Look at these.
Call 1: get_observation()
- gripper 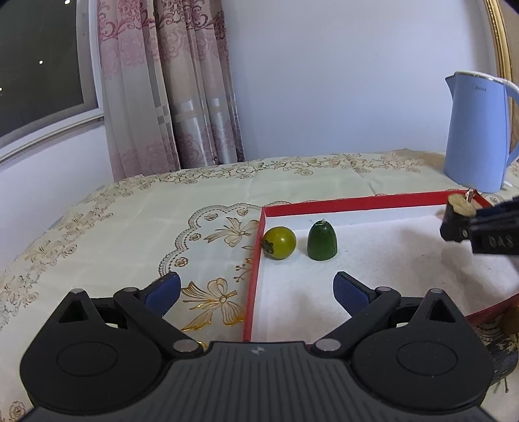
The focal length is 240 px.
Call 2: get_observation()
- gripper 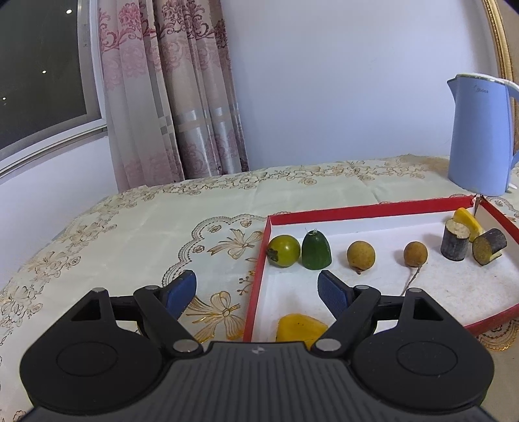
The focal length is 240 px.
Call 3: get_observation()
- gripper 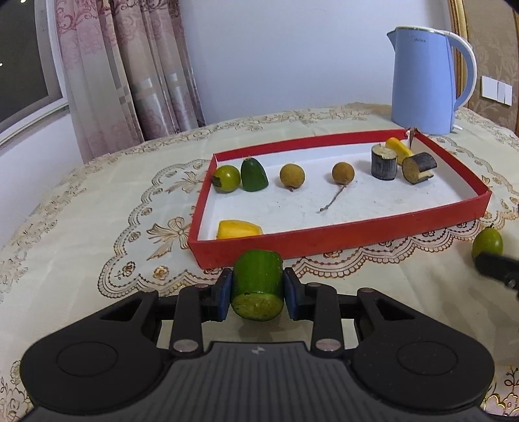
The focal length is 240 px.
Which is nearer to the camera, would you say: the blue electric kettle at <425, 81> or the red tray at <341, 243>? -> The red tray
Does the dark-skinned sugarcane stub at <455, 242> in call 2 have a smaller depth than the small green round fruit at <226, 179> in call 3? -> Yes
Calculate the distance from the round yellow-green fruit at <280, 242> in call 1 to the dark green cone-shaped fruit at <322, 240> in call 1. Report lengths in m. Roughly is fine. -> Approximately 0.04 metres
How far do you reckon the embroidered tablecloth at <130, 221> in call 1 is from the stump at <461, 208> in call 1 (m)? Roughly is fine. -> Approximately 0.48 metres
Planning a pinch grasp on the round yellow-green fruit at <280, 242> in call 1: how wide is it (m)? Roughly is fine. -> Approximately 0.04 metres
